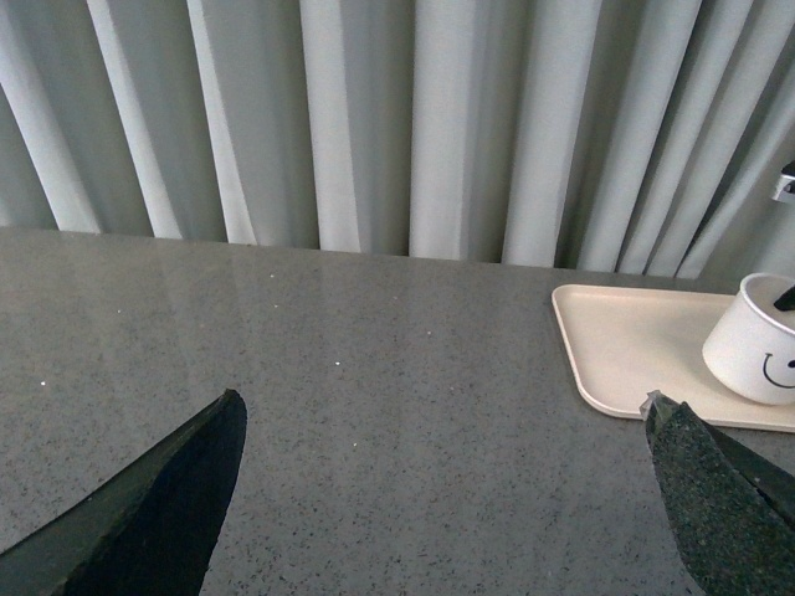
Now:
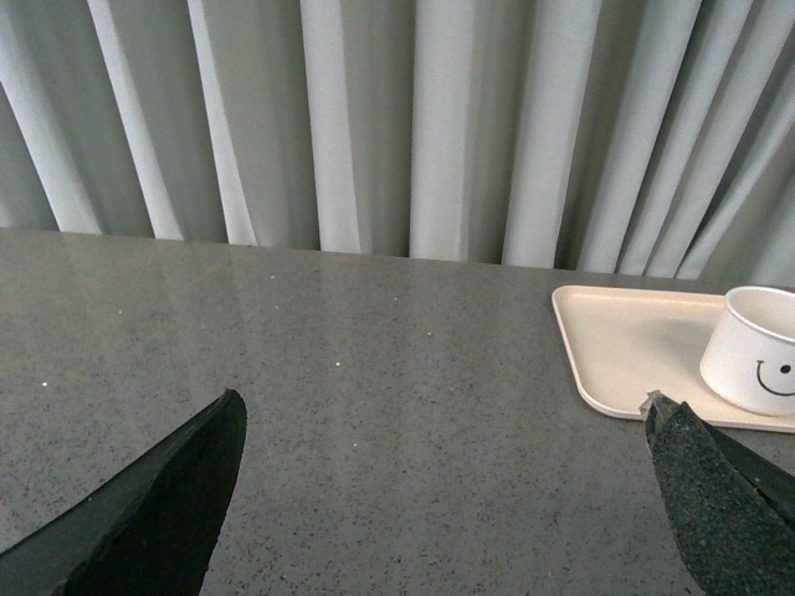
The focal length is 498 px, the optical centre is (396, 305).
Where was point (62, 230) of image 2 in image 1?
[61, 229]
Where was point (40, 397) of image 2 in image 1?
[39, 397]
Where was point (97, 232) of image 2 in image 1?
[96, 231]
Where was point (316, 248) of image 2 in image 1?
[315, 247]
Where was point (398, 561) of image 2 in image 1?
[397, 561]
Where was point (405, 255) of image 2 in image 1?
[405, 254]
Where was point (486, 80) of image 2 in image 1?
[486, 78]
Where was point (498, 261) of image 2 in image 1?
[498, 260]
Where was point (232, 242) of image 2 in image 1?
[232, 241]
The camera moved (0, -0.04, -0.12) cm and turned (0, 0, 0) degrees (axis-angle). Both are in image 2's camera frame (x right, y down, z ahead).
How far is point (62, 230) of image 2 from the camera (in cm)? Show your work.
Match in image 1: (61, 229)
Lens distortion: small
With the camera's turn undone = (61, 229) rotated by (0, 0, 0) degrees = (61, 229)
Shift in x = 61 - 62 = -1 px, too small to triangulate
Depth ≈ 75.4 cm
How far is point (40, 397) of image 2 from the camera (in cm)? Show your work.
Match in image 1: (39, 397)
Lens distortion: small
With the camera's turn undone = (39, 397) rotated by (0, 0, 0) degrees = (39, 397)
Shift in x = 39 - 40 = -1 px, too small to triangulate
Depth ≈ 43.8 cm
